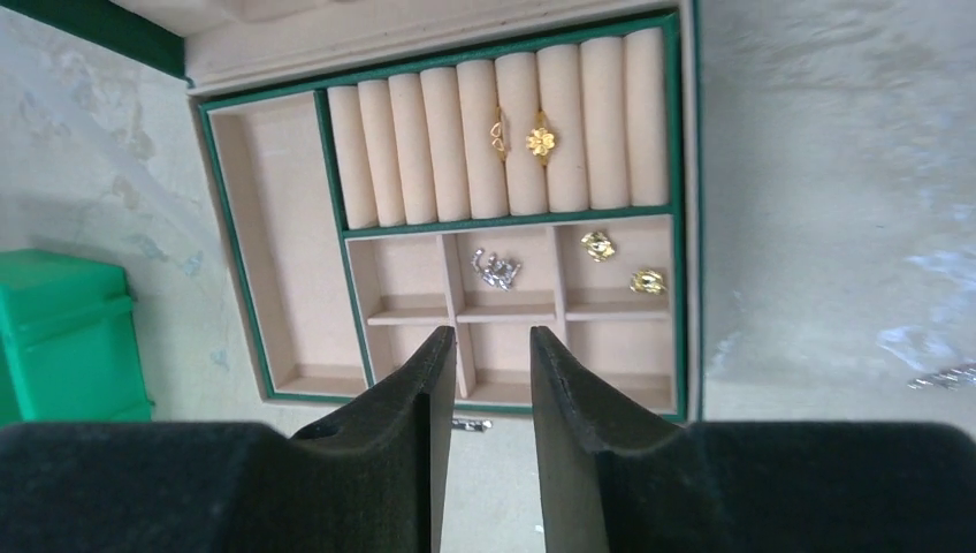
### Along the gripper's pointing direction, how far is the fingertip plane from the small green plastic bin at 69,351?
0.089 metres

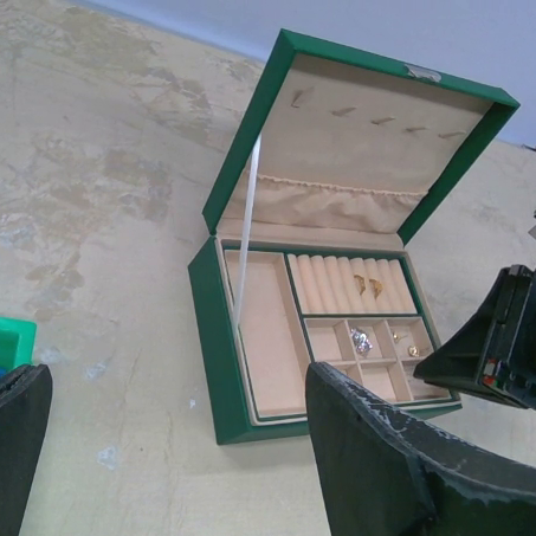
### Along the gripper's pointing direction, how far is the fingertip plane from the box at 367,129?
0.301 metres

